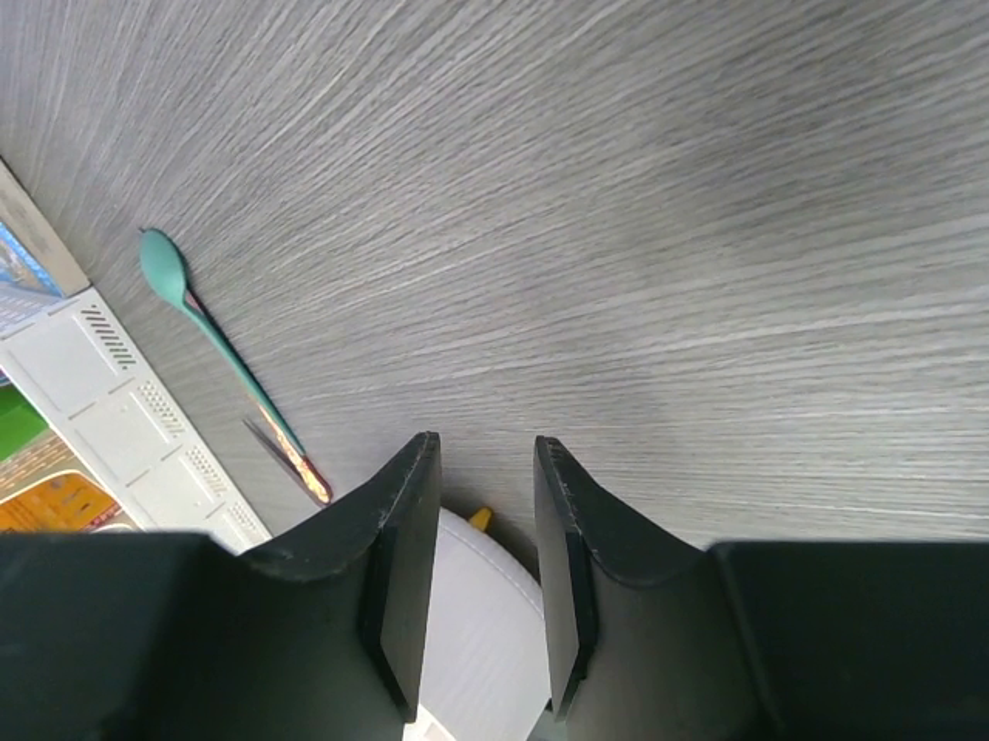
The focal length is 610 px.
> Give me the fingertip distance to the teal spoon at (163,266).
Distance is 11.7 in.
